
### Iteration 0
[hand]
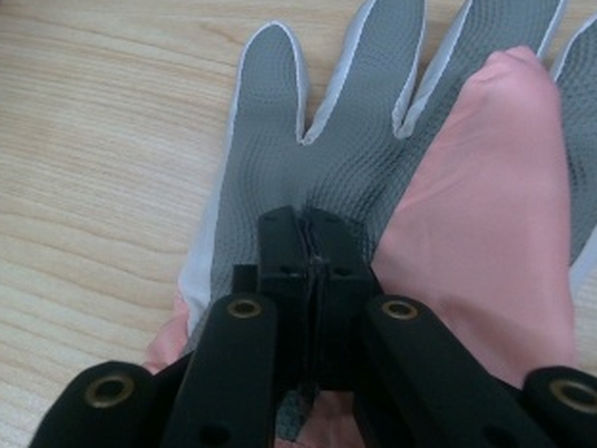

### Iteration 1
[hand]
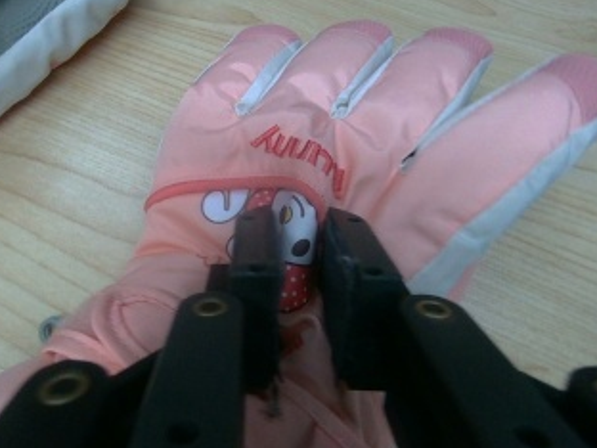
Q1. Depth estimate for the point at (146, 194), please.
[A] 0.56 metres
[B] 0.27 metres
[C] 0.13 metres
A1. [C]

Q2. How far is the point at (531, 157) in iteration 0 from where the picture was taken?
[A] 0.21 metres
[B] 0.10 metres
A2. [B]

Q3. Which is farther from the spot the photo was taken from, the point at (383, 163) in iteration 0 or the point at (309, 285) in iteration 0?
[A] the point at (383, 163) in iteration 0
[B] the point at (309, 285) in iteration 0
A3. [A]

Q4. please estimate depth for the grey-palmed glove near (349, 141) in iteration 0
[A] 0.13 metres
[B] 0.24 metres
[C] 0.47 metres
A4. [A]

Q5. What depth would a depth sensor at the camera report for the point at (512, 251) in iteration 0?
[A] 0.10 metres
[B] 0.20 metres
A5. [A]

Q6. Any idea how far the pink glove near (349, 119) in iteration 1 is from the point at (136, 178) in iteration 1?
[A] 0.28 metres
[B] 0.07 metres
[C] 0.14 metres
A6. [B]

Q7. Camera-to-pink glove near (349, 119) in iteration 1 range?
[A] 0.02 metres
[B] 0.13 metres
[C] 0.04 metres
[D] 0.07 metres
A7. [B]

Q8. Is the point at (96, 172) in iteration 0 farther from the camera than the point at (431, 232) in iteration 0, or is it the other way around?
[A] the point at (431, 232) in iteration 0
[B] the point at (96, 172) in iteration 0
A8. [B]

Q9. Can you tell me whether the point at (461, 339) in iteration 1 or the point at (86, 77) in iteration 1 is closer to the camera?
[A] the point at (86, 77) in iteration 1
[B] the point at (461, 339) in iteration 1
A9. [B]

